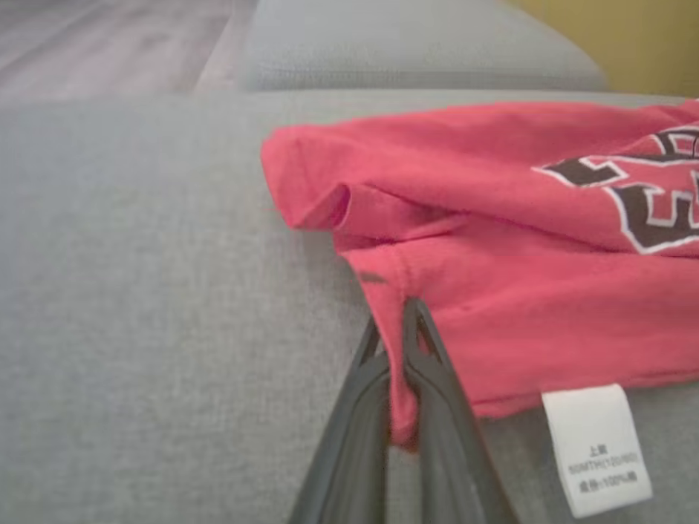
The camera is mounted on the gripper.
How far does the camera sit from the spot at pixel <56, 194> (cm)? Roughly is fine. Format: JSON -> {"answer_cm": 20}
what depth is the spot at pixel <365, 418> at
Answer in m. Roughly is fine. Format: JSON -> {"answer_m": 0.07}
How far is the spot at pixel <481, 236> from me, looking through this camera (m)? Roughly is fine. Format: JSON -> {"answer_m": 0.14}
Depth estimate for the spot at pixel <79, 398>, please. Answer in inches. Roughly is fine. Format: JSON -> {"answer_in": 5}
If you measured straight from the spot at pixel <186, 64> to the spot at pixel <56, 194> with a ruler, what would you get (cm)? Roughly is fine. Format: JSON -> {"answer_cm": 150}
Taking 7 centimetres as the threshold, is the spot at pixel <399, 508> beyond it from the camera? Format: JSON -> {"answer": true}
